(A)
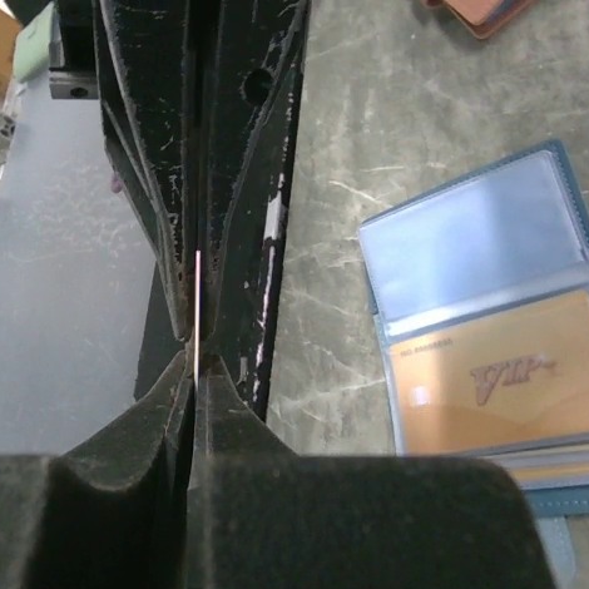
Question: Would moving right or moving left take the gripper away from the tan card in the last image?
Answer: left

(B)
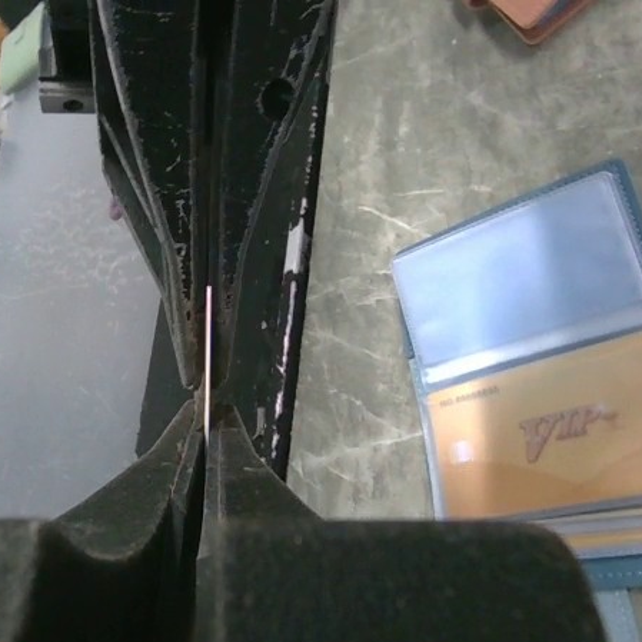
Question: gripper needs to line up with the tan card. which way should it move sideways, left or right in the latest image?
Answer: right

